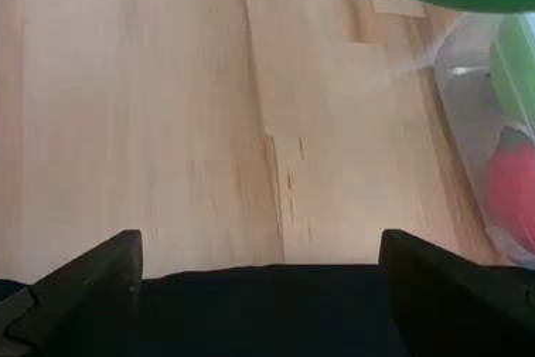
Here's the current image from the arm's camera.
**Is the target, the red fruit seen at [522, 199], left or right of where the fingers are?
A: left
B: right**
B

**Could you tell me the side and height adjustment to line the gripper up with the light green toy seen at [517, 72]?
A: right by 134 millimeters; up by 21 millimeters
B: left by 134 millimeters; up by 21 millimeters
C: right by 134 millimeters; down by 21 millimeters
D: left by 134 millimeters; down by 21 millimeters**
A

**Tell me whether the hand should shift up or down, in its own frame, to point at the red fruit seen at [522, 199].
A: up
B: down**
B

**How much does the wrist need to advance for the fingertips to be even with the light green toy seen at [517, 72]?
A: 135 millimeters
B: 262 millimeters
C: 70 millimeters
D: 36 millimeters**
A

